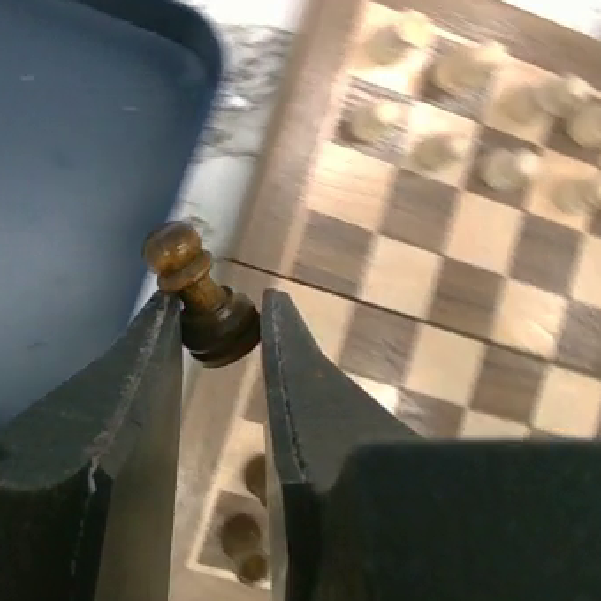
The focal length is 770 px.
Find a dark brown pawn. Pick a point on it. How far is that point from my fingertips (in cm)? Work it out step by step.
Where the fingertips would meet: at (222, 307), depth ≈ 14.9 cm
Dark brown pawn: at (218, 317), depth ≈ 14.6 cm
Ahead = object depth - fingertip depth = 14.6 - 14.9 = -0.3 cm
Right of the fingertips ≈ -0.1 cm
Down from the fingertips ≈ 0.1 cm
Straight-line distance = sqrt(ahead^2 + right^2 + down^2) = sqrt((-0.3)^2 + (-0.1)^2 + 0.1^2) = 0.3 cm
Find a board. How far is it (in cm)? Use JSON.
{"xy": [520, 324], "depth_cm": 32.9}
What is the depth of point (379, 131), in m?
0.32
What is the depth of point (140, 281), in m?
0.32
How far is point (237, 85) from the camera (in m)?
0.34
